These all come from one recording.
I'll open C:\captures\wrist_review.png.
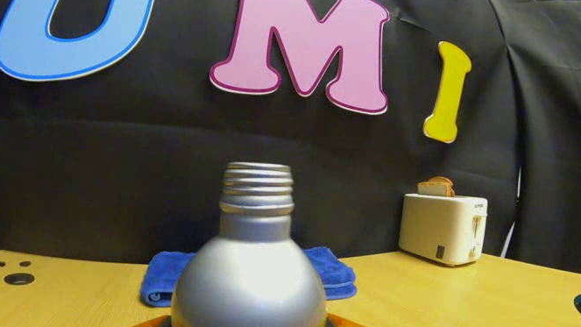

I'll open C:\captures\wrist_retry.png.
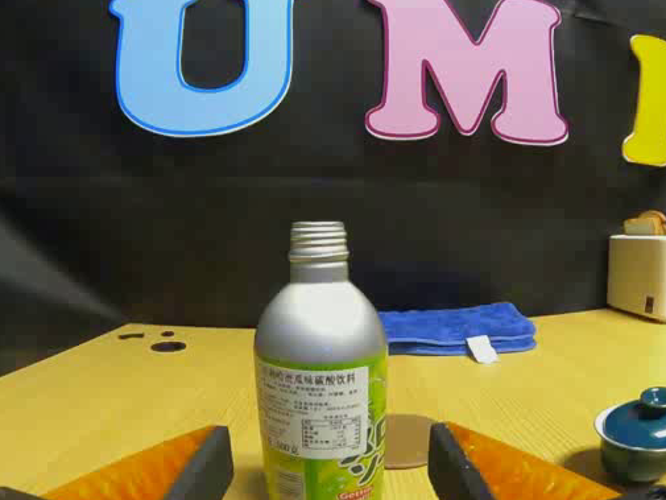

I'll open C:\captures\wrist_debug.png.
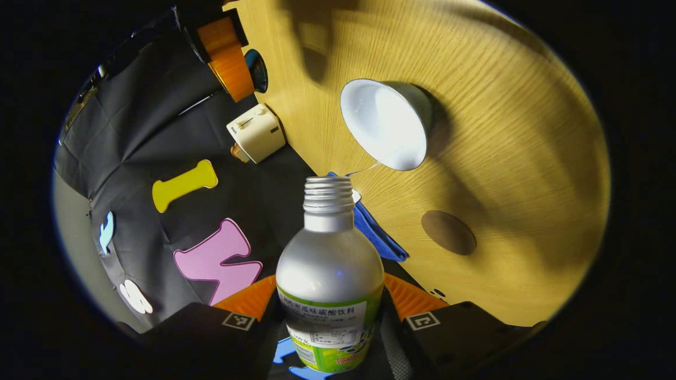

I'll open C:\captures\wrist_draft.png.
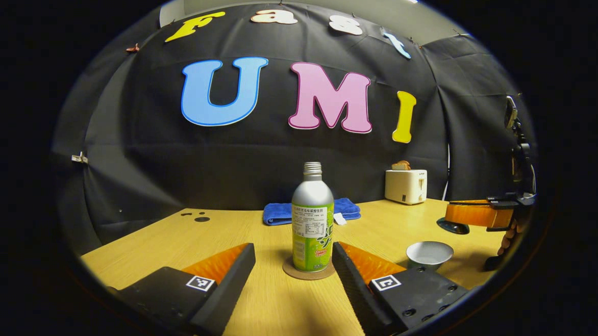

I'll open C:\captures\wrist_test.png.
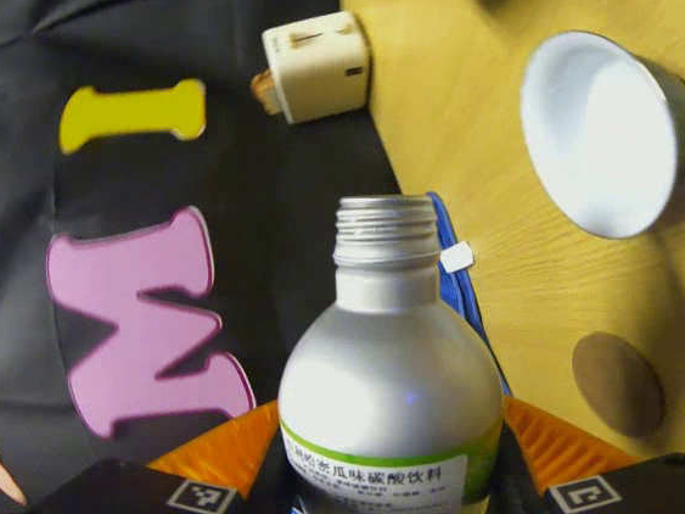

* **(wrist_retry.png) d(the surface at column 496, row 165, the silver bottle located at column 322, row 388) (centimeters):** 57.7
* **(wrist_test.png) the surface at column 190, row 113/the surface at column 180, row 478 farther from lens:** surface at column 190, row 113
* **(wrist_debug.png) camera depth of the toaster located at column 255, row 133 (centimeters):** 54.4
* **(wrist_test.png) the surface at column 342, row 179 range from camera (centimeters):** 65.1
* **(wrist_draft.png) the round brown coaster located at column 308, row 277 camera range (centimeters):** 19.5
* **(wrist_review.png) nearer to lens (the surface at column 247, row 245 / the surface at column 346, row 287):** surface at column 247, row 245
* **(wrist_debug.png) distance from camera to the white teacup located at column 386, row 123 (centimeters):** 14.2
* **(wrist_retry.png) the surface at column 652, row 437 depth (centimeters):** 16.7
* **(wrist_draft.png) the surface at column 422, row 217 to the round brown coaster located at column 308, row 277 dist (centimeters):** 45.9
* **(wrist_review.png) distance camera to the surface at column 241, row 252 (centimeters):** 9.7
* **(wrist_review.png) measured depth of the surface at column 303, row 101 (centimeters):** 47.4
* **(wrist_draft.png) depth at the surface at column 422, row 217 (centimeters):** 41.1
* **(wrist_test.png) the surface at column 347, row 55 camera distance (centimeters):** 54.0
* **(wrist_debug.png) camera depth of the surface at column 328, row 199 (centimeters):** 8.9
